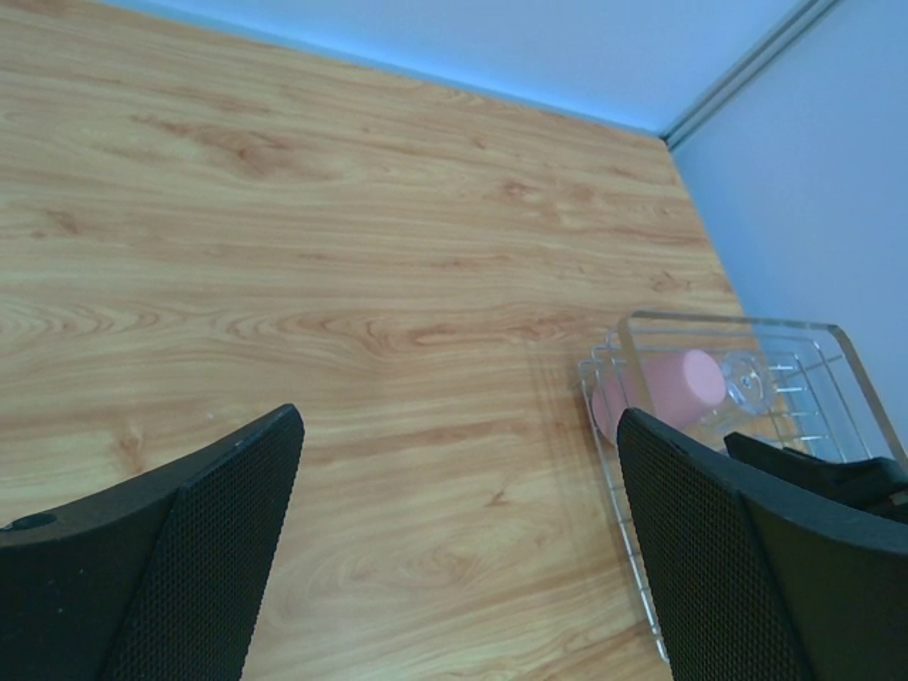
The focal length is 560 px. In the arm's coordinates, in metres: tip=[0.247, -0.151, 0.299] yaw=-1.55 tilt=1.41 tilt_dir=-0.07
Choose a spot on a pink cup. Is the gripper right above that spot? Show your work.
Pink cup: at (685, 382)
Spot straight below the gripper: (260, 563)
Gap right in the image ≈ 0.295 m
Gap up in the image ≈ 0.147 m
Image right, in the arm's axes = (cos(yaw), sin(yaw)) = (cos(-1.55), sin(-1.55)) = (0.021, -1.000)
Image up, in the arm's axes = (-sin(yaw), cos(yaw)) = (1.000, 0.021)
Move = gap right * image right + gap up * image up = 0.295 * (0.021, -1.000) + 0.147 * (1.000, 0.021) = (0.153, -0.292) m
New position = tip + move = (0.247, -0.151) + (0.153, -0.292) = (0.400, -0.443) m
Distance to move = sqrt(0.153^2 + (-0.292)^2) = 0.330 m
Lined up (within 0.02 m)? 0.330 >= 0.02, so no
